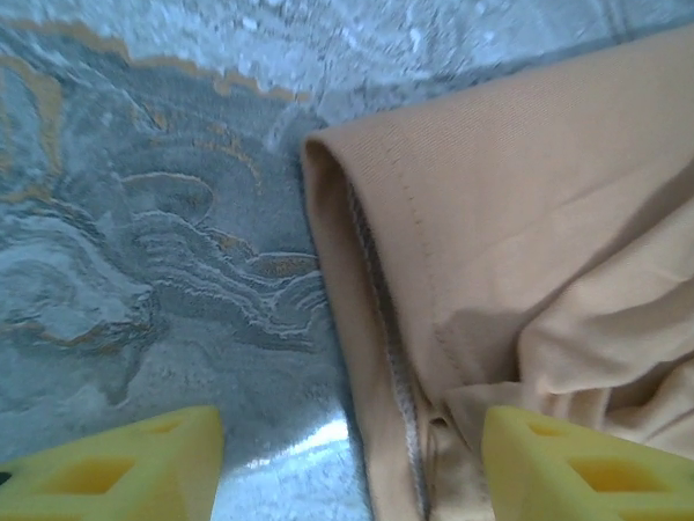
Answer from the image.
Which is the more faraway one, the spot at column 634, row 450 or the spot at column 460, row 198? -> The spot at column 460, row 198
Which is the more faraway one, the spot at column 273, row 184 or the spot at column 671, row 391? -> The spot at column 671, row 391
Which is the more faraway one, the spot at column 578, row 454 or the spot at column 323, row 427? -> The spot at column 323, row 427
